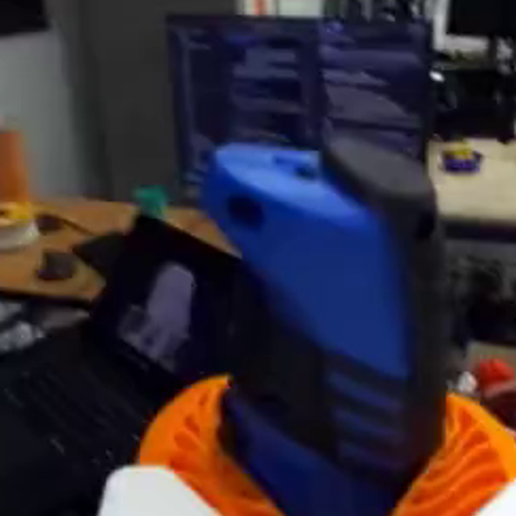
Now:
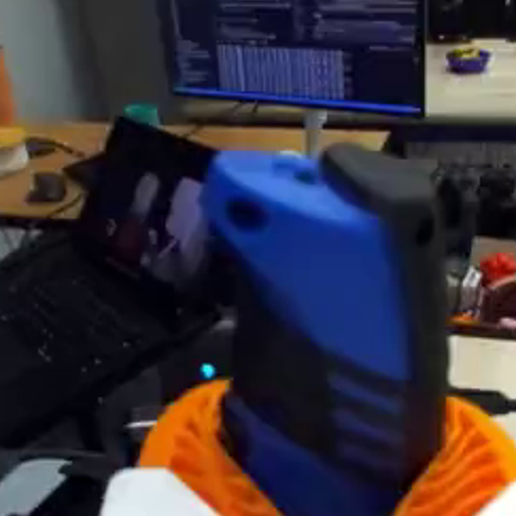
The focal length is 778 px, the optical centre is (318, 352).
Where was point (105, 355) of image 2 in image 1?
[115, 449]
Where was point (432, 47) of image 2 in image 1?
[429, 145]
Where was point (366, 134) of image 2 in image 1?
hidden
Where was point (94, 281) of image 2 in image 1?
[106, 372]
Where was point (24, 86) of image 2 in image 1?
[32, 157]
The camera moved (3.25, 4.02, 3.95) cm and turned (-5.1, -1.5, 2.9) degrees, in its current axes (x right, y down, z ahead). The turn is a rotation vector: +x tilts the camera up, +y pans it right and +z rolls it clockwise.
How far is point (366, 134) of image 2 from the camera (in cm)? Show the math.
Same point in image 1: hidden, so can't triangulate
Depth: about 188.4 cm
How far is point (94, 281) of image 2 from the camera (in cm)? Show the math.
Same point in image 1: (106, 372)
Lens distortion: small
Corrected for the turn = (106, 372) rotated by (5.1, 1.5, -2.9) degrees = (127, 313)
Parallax in x = 127 - 94 = 33 px
Pixels from centre = 127 - 318 = -191 px
Depth = (focal length * move right - pixels from centre * move ahead) / parallax = (778 * 3.25 - (-191) * 3.95) / 33 = (2528.5 - (-754.45)) / 33 = 3282.95 / 33 = 99.5 cm
